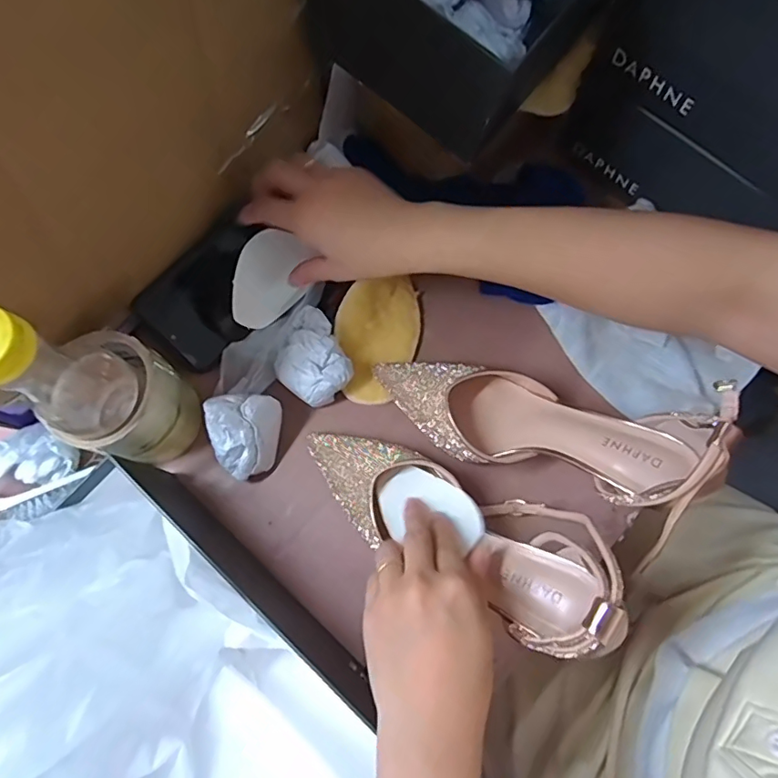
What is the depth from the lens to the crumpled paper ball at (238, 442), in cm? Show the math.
Edge pixels: (242, 394), (242, 480)
Actual size across the line of sight ~ 6.8 cm
Size in the image = 480 - 394 = 86 px
Focal length ~ 520 px
Distance = focal length * actual size / size in the image = 520 * 6.8 / 86 = 41.1 cm
